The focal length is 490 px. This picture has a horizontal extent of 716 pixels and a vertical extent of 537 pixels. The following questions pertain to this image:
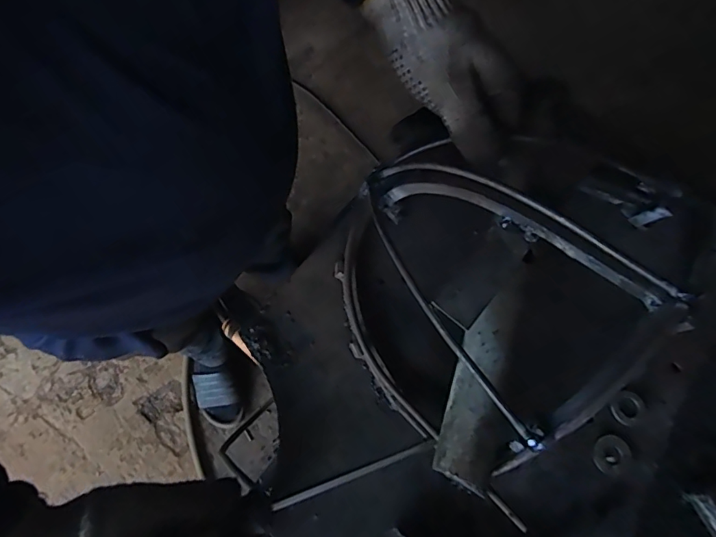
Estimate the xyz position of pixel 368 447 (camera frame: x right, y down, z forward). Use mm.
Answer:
(5, 125, 351)

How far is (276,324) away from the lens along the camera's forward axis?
1.198 ft

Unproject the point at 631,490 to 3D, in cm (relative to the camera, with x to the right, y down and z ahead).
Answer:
(18.9, 15.5, 37.5)

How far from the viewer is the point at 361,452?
0.349 m

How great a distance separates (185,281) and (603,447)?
317 millimetres

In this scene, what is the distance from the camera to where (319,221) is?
1.347m

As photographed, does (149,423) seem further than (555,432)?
Yes

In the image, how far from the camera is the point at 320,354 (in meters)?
0.366

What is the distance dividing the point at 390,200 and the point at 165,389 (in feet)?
3.176

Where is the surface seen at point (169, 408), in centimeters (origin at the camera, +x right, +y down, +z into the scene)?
(-45.0, 33.1, 112.9)

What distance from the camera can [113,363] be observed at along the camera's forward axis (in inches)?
44.64

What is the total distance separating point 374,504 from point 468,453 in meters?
0.093

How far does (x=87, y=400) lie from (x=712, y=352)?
3.837ft

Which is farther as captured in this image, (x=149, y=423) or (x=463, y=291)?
(x=149, y=423)

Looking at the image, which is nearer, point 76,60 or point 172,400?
point 76,60

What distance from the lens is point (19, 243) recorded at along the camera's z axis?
0.190 metres

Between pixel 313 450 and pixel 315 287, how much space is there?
116 mm

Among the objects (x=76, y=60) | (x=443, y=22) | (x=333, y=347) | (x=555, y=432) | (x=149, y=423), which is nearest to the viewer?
(x=76, y=60)

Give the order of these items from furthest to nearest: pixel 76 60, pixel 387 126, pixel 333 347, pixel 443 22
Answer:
pixel 387 126 > pixel 333 347 > pixel 443 22 > pixel 76 60

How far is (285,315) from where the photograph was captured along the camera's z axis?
0.368m

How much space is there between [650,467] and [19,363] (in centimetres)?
126.7

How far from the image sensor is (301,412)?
1.152ft

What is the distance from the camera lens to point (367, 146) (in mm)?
1348
